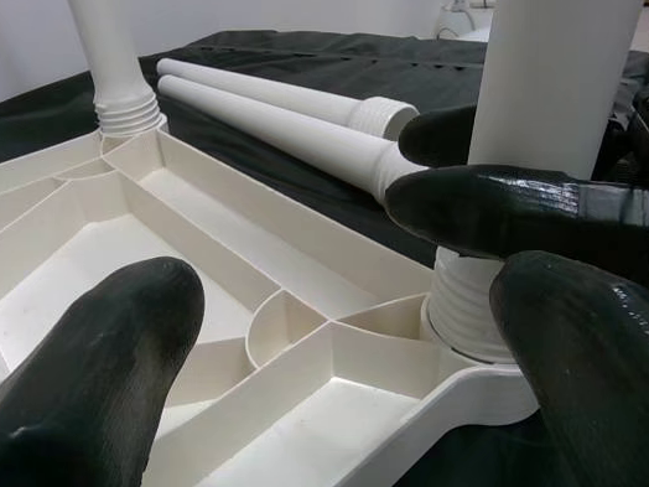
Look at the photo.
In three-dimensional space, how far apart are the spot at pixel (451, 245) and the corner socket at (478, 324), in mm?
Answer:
46 mm
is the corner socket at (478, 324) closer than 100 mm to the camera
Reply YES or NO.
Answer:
NO
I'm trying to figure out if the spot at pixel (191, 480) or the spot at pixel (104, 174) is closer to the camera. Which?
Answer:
the spot at pixel (191, 480)
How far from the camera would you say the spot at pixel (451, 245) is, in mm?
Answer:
167 mm
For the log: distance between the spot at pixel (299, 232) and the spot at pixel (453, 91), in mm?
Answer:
281 mm
